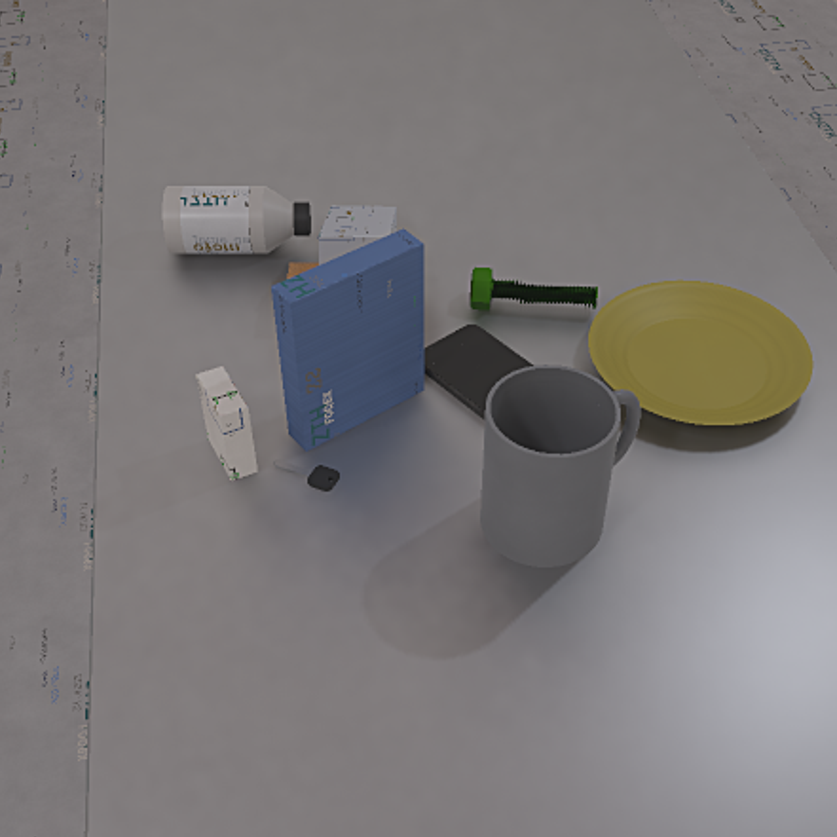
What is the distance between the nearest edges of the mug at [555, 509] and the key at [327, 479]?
10.7 cm
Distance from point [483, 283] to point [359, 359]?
17.1 cm
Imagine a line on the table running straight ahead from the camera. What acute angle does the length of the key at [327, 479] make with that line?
65 deg
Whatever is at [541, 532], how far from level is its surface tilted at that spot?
90 deg
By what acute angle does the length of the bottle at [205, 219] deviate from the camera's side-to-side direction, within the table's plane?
1 deg
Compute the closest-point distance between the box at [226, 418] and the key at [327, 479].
1.3 cm
